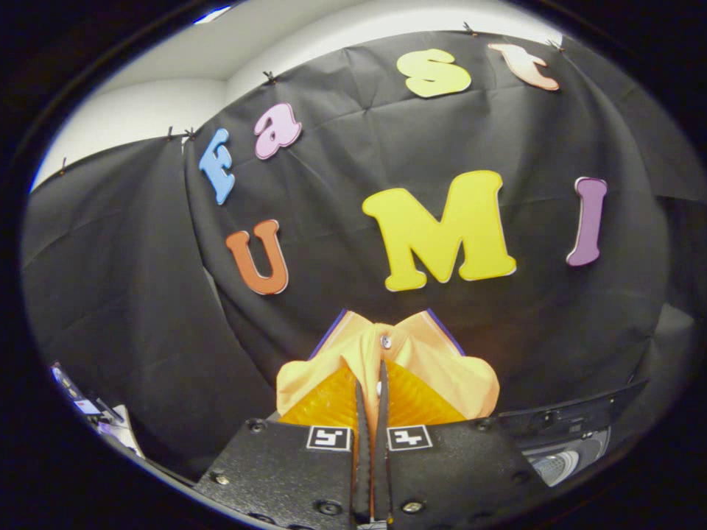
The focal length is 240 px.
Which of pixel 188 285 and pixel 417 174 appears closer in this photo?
pixel 417 174

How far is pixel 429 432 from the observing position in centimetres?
5.8

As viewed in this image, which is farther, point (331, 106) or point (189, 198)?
point (189, 198)

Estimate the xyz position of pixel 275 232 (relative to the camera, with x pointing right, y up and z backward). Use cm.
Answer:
(-25.7, 11.9, -74.0)

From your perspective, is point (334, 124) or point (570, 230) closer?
point (570, 230)

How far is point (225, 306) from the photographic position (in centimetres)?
97.6

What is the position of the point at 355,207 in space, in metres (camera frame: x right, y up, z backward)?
(0.003, 0.173, -0.613)

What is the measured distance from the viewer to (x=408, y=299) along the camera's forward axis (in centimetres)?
65.1

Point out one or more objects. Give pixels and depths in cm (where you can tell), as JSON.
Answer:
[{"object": "yellow-orange garment", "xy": [398, 368], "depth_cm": 12.4}, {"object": "washing machine", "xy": [563, 441]}, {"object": "white wall", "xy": [140, 110]}]

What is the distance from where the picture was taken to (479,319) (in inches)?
23.35

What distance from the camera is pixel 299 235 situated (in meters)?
0.711

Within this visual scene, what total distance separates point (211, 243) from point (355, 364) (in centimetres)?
97.8

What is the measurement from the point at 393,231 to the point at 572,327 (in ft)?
2.261

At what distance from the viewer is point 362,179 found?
57.7 cm

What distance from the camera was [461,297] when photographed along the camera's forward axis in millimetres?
592

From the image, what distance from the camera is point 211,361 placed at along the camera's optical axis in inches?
34.13

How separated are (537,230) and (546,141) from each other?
27.6 cm

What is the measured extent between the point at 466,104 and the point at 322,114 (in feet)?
1.310
